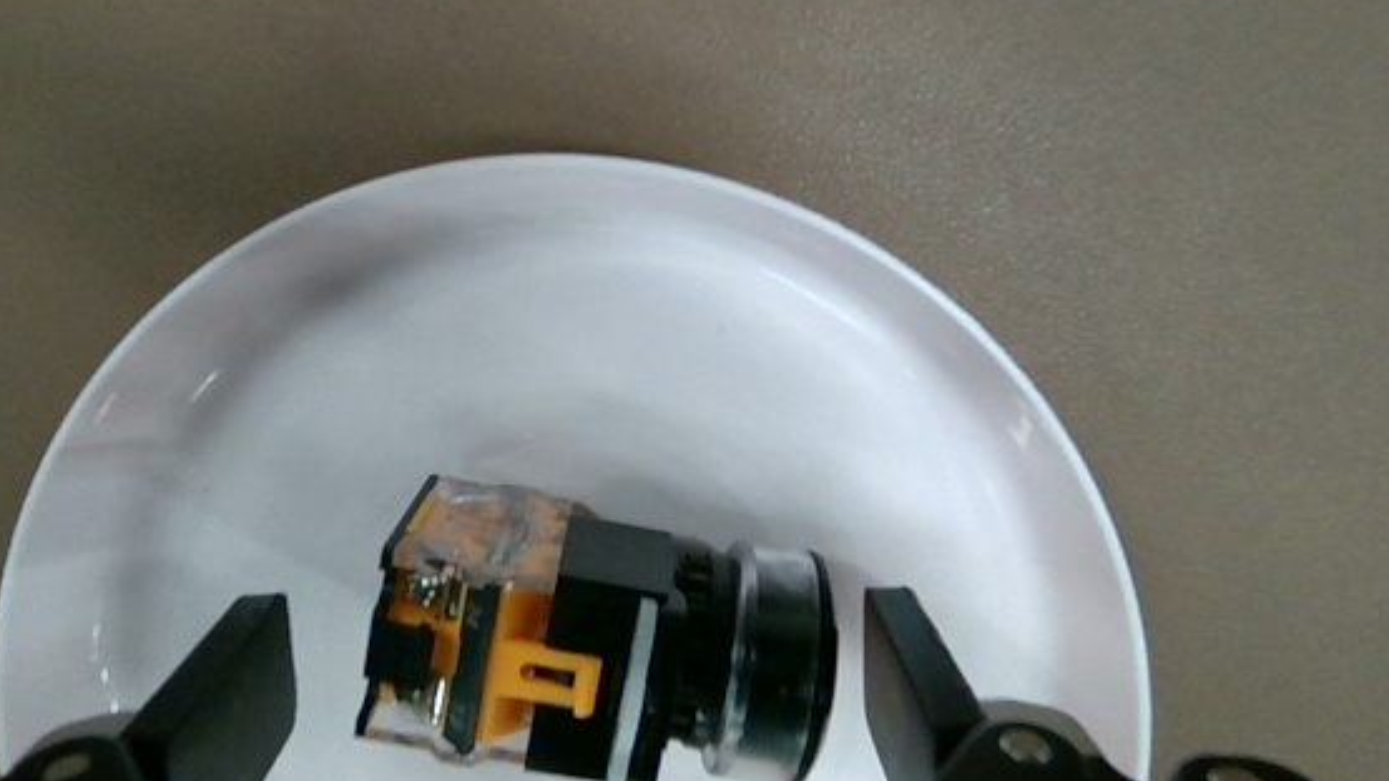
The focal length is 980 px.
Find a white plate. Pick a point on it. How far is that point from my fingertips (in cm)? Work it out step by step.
Where the fingertips would meet: pixel (577, 609), depth ≈ 16.4 cm
White plate: pixel (644, 340), depth ≈ 16.0 cm
Ahead = object depth - fingertip depth = 16.0 - 16.4 = -0.4 cm
Right of the fingertips ≈ 1.1 cm
Down from the fingertips ≈ -4.6 cm
Total distance = √(ahead² + right² + down²) = √((-0.4)² + 1.1² + (-4.6)²) = 4.7 cm
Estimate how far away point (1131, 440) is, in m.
0.16
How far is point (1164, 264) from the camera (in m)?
0.16
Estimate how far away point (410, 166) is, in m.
0.17
